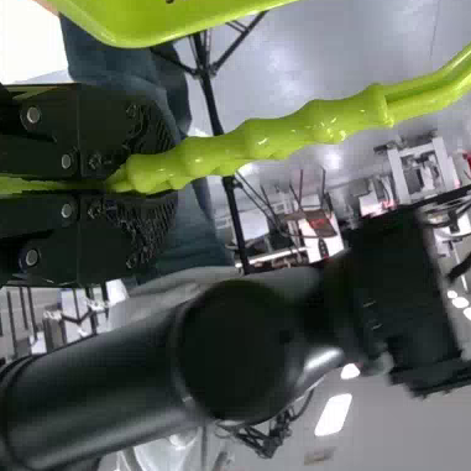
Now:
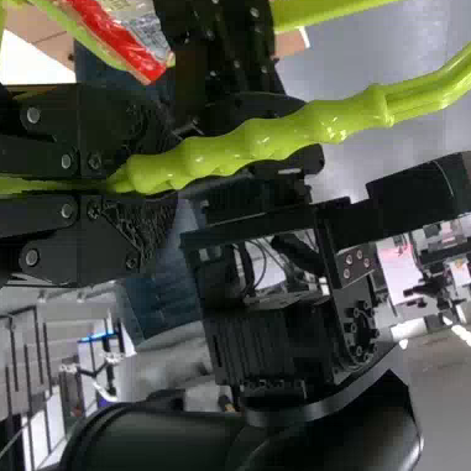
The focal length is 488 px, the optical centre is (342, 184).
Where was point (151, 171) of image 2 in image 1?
moved
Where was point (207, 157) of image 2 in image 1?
moved
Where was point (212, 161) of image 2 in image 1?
moved
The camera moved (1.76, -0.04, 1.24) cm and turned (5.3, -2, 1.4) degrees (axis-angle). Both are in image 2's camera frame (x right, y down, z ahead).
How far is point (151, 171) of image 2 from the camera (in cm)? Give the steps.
Match in image 1: it moved, so can't triangulate
Depth ≈ 16.6 cm
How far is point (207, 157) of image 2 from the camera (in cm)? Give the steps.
Match in image 1: it moved, so can't triangulate
Depth ≈ 16.0 cm
